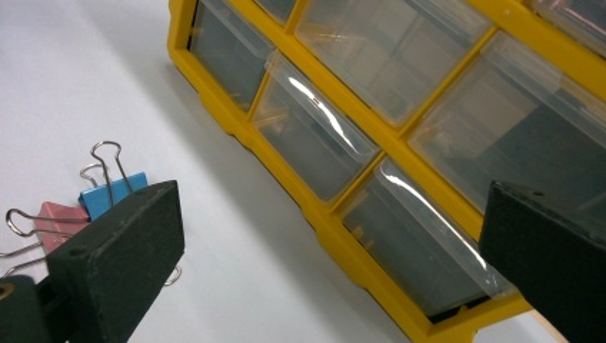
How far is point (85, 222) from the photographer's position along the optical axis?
19.7 centimetres

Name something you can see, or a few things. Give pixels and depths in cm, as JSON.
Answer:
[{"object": "blue binder clip", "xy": [112, 193], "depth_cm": 20.7}, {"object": "smaller pink binder clip", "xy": [62, 217], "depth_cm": 18.5}]

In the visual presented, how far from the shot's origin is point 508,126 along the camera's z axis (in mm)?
170

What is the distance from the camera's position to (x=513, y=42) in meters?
0.15

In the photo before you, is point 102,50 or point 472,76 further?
point 102,50

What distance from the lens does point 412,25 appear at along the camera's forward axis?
0.610 ft

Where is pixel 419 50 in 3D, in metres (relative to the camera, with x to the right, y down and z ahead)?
(0.071, -0.073, 0.188)

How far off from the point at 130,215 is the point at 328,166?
0.656ft

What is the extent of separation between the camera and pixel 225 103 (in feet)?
1.01

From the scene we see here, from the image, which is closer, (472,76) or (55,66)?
(472,76)

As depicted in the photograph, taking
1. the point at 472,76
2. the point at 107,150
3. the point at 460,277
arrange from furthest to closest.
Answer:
the point at 107,150 > the point at 460,277 > the point at 472,76

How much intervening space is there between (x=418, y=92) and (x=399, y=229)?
102 mm

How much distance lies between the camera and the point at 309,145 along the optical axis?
26.6cm

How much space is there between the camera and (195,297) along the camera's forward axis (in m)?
0.20

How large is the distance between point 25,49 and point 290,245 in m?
0.29

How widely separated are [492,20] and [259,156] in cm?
20.8

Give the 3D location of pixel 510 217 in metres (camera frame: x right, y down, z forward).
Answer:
(0.054, 0.012, 0.080)

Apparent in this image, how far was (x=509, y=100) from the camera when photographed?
0.17 meters
